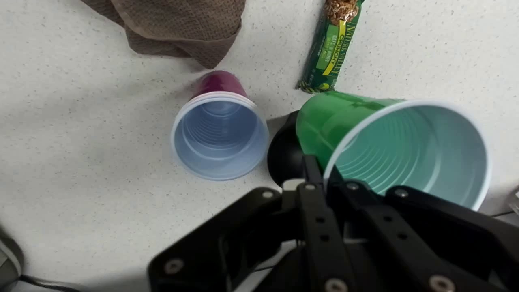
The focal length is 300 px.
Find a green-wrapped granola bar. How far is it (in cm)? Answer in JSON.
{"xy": [341, 11], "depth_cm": 34.1}
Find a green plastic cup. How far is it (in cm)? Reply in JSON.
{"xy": [395, 142], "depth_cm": 22.6}
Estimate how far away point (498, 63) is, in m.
0.421
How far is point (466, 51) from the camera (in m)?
0.406
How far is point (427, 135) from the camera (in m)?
0.202
